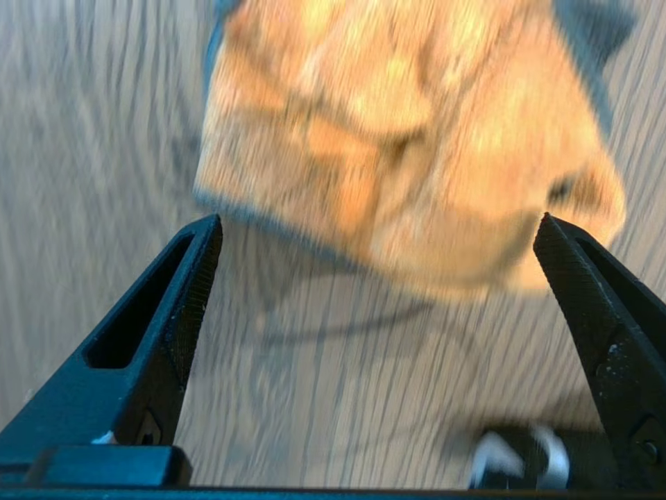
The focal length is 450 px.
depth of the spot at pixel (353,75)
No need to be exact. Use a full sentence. Seen from the camera, the spot at pixel (353,75) lies at a depth of 14 centimetres.
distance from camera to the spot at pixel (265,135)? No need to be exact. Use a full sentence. The depth of the spot at pixel (265,135) is 17 centimetres.
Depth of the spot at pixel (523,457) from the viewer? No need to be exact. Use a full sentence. The z-distance from the camera to the spot at pixel (523,457) is 22 centimetres.
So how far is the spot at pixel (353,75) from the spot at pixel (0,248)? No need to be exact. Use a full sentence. The direct distance between the spot at pixel (353,75) and the spot at pixel (0,248) works out to 16 centimetres.
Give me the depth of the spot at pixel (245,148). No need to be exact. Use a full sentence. The spot at pixel (245,148) has a depth from the camera of 17 centimetres.
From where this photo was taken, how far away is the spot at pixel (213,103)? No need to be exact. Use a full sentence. Looking through the camera, the spot at pixel (213,103) is about 16 centimetres away.
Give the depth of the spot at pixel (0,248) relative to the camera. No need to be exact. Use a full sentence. The picture puts the spot at pixel (0,248) at a depth of 18 centimetres.
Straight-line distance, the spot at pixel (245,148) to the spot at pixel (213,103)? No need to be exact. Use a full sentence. The straight-line distance between the spot at pixel (245,148) and the spot at pixel (213,103) is 2 centimetres.
